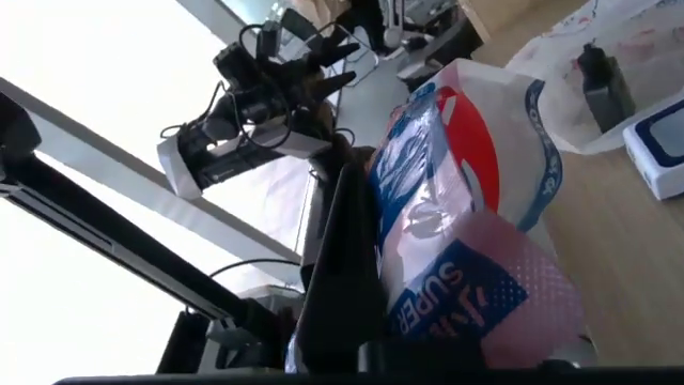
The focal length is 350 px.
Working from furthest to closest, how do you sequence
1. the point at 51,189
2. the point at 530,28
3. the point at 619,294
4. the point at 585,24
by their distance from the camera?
the point at 530,28 → the point at 585,24 → the point at 619,294 → the point at 51,189

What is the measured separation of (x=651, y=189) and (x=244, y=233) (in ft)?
5.716

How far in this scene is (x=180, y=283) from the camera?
1.238 feet

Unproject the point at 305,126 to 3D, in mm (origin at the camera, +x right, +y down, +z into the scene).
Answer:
(-63, -111, 592)

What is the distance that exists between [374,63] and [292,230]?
5.817ft

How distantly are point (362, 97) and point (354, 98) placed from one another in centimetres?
14.0

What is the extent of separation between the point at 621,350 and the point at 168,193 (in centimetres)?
172.8

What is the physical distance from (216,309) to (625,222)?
1.742 feet

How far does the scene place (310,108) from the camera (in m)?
0.580

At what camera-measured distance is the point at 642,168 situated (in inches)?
17.55

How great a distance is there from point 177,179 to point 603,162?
2.351 ft

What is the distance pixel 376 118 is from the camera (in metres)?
2.690

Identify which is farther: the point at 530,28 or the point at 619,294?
the point at 530,28

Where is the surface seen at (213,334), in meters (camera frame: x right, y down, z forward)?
(-0.172, 0.189, 0.461)

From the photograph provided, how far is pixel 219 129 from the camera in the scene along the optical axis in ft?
1.988

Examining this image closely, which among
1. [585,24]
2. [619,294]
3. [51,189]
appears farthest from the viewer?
[585,24]

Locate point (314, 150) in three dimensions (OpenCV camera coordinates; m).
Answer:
(-0.049, -0.074, 0.620)

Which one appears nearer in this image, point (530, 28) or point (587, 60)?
point (587, 60)

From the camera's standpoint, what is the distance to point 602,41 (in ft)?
1.885

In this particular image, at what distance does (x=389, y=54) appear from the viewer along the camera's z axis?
3.056m

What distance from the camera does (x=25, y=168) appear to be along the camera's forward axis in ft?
0.879

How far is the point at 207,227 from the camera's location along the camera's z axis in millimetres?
1822

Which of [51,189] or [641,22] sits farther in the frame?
[641,22]
